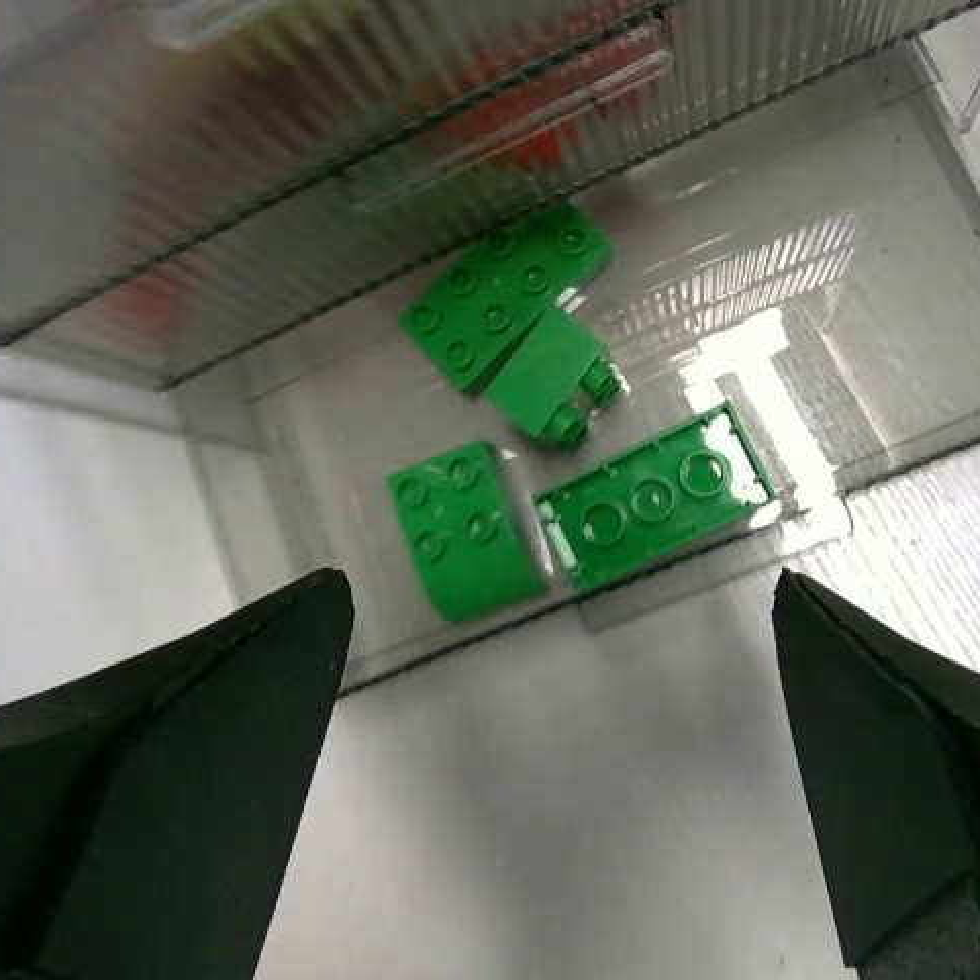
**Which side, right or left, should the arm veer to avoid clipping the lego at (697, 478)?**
left

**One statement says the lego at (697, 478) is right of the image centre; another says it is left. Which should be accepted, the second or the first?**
the first

